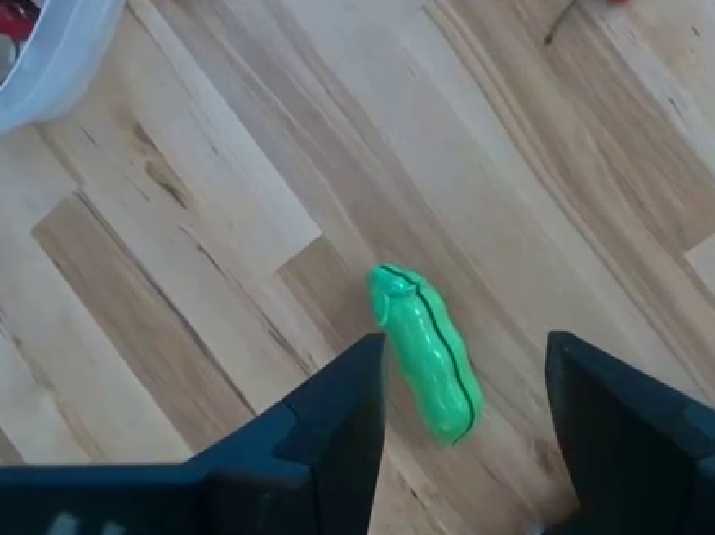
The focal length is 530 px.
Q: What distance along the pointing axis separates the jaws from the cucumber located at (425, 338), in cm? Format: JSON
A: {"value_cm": 11.9}
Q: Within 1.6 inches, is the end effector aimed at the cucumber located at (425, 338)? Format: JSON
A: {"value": false}
